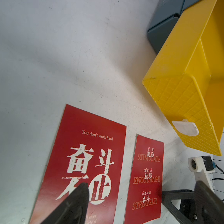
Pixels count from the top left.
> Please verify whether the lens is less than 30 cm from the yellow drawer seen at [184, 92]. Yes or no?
Yes.
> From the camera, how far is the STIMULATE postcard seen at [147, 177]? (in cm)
24.4 cm.
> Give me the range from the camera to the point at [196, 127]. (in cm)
16.0 cm.
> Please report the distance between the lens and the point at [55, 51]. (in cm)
15.5 cm.
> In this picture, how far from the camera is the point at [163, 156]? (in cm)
28.3 cm.
